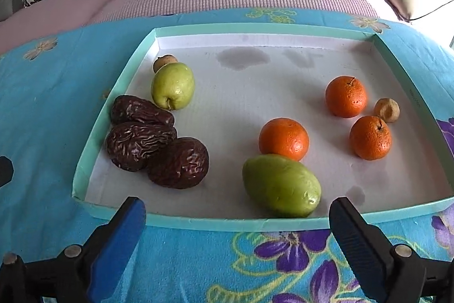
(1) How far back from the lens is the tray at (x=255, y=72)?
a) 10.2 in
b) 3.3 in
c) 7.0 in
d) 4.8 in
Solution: a
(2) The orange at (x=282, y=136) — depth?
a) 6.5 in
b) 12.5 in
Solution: a
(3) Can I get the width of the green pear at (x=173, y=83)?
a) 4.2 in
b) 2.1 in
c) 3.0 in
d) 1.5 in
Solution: d
